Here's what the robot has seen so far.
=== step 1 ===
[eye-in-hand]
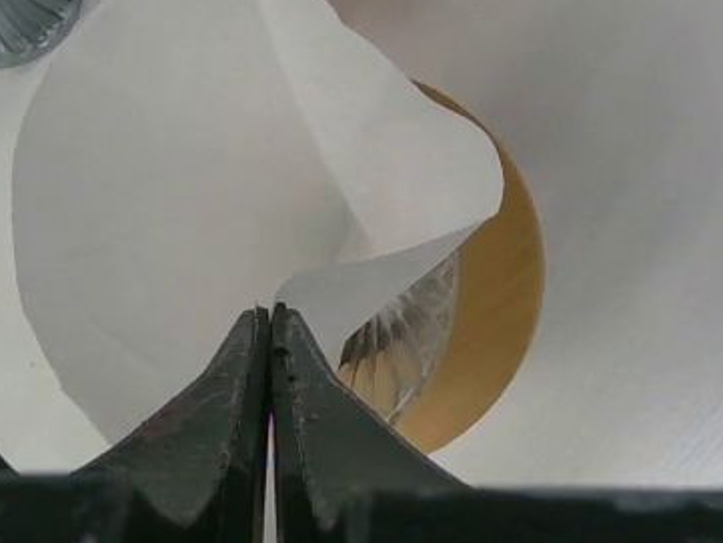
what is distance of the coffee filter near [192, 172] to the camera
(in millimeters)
167 mm
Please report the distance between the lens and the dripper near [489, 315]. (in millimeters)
220 mm
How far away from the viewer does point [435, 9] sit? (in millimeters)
371 mm
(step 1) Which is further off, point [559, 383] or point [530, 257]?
Point [559, 383]
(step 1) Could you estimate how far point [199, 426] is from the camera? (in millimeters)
88 mm
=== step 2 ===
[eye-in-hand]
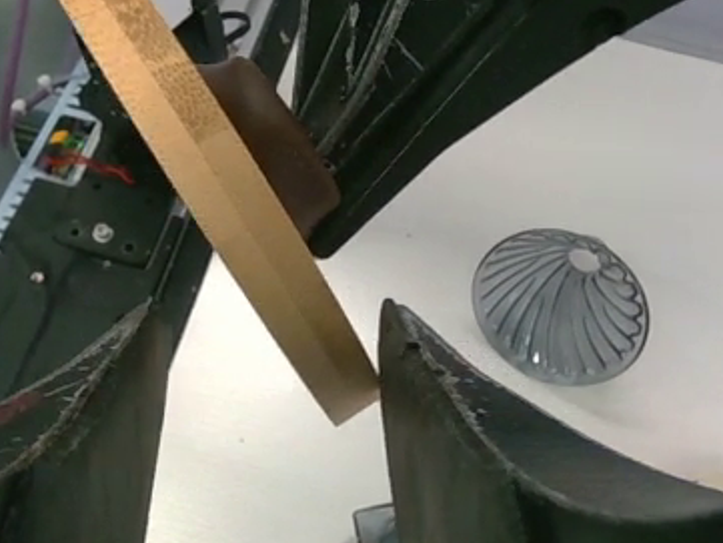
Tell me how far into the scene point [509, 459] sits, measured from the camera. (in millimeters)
82 mm
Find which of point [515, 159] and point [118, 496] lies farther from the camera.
Point [515, 159]
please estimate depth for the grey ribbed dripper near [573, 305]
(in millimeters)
549 mm
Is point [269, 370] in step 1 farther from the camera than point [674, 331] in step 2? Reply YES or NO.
NO
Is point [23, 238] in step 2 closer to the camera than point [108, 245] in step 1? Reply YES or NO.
NO
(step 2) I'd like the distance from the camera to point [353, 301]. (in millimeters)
547 mm
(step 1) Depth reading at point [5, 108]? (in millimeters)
453 mm
